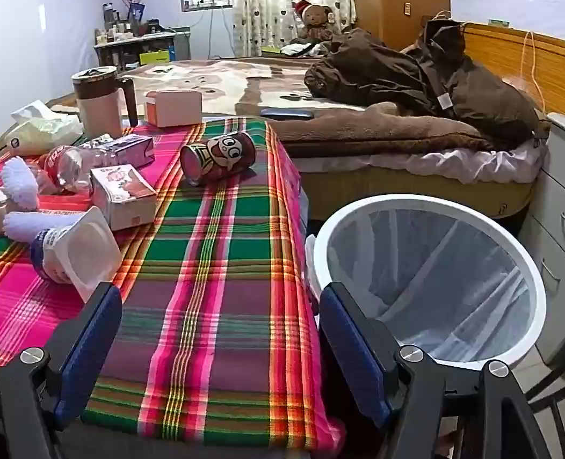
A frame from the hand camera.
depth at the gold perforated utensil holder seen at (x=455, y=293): Not in this picture.
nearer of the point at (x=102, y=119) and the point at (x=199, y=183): The point at (x=199, y=183).
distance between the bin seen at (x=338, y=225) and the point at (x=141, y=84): 1255 mm.
